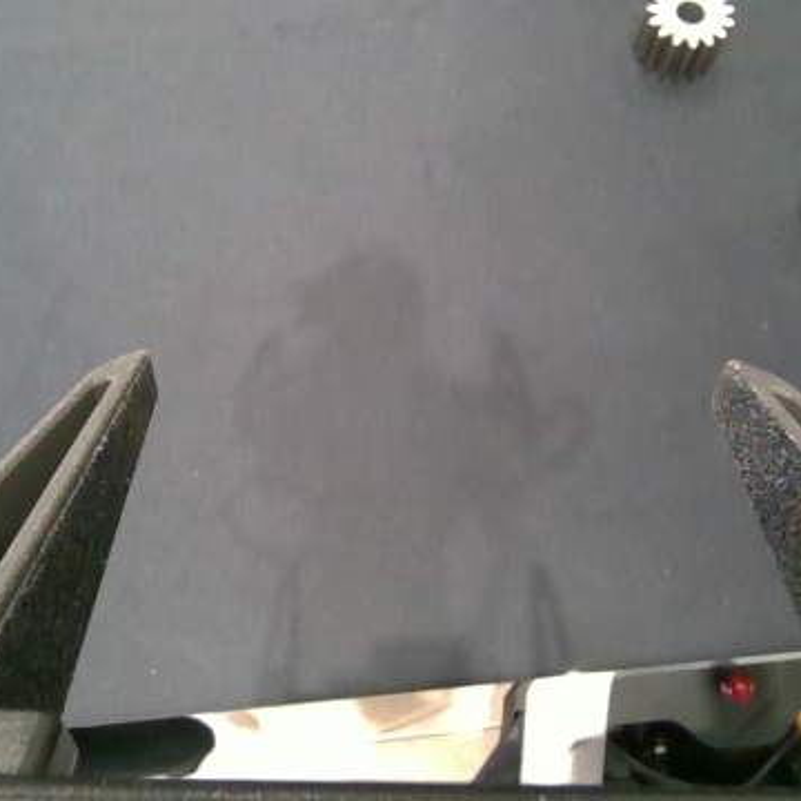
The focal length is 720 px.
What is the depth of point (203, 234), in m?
0.368
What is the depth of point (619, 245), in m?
0.357
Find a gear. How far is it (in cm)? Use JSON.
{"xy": [679, 41], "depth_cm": 35.8}
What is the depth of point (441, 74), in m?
0.388
